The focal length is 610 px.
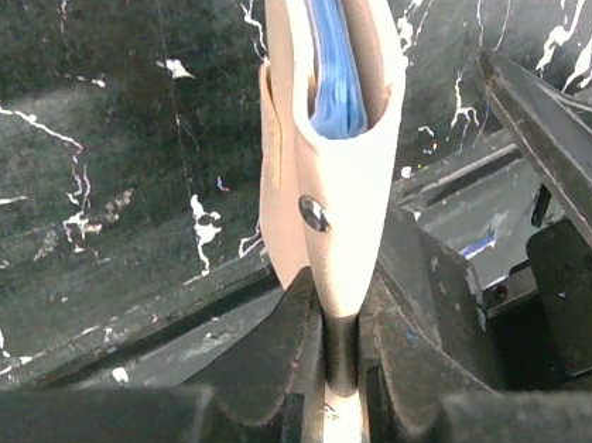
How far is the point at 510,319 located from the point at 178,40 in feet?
0.464

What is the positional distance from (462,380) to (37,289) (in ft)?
0.584

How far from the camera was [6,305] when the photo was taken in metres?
0.216

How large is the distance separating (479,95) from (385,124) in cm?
23.1

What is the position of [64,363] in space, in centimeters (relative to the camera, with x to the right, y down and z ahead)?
(-9.1, 5.6, 25.1)

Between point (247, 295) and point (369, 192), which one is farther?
point (247, 295)

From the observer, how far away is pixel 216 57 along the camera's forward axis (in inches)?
7.95

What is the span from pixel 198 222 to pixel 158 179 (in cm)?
3.0

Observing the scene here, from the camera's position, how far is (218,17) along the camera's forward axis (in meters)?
0.193

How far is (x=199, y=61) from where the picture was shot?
0.199m

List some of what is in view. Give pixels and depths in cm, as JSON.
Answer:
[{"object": "tan card holder", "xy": [342, 188], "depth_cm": 9.3}]

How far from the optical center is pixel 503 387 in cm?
17.7

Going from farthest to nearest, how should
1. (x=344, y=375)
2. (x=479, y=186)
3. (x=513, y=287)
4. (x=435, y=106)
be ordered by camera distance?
(x=479, y=186), (x=435, y=106), (x=513, y=287), (x=344, y=375)

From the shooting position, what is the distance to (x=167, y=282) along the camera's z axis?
0.255 m

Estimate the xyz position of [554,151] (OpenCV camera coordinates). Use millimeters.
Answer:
(60, -16, 135)

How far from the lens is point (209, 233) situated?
251mm

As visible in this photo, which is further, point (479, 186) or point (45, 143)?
point (479, 186)

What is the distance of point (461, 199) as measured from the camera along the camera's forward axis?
360 mm
